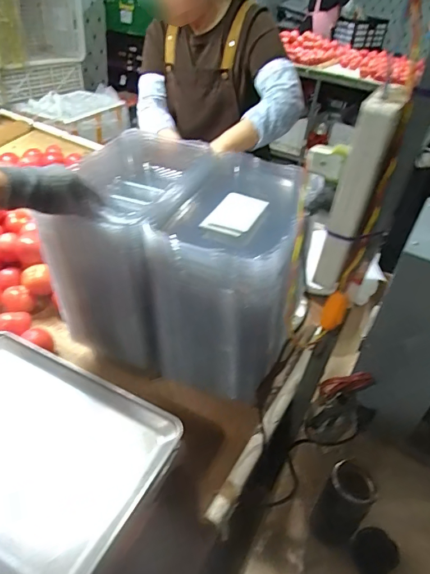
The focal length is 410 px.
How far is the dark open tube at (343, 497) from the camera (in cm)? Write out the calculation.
Opposite edges: (362, 466), (324, 544)
Physical size: about 12.3 cm
Size in the image = sqrt((362 - 324)^2 + (544 - 466)^2) = 87 px
Distance = focal length * physical size / size in the image = 410 * 12.3 / 87 = 58.0 cm
